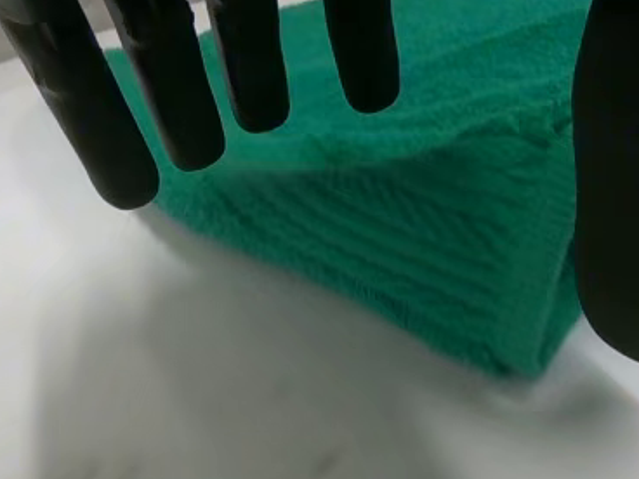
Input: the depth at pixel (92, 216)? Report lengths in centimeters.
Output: 24.6 centimeters, roughly.
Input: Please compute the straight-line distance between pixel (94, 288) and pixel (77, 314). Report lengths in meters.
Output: Straight line: 0.013 meters.
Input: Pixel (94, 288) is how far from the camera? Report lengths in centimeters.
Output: 20.3 centimeters or so.
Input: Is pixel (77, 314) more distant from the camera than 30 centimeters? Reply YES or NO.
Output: NO
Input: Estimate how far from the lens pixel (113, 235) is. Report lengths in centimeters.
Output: It's about 23.1 centimeters away.
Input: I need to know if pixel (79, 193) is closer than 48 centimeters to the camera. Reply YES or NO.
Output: YES
